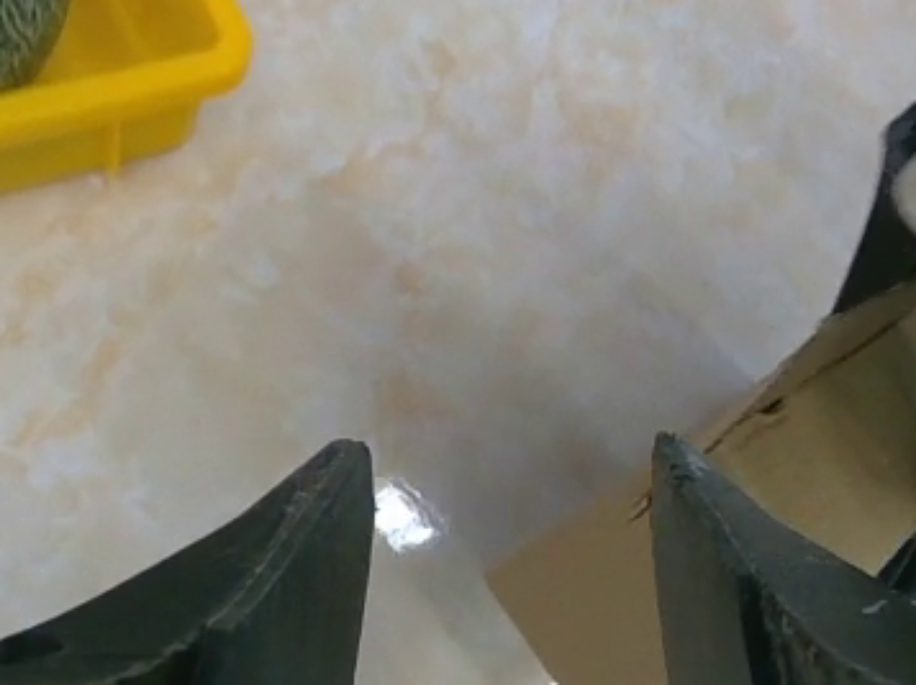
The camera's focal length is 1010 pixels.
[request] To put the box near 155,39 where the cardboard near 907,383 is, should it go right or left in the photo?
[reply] Right
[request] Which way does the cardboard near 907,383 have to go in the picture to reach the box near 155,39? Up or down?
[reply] Up
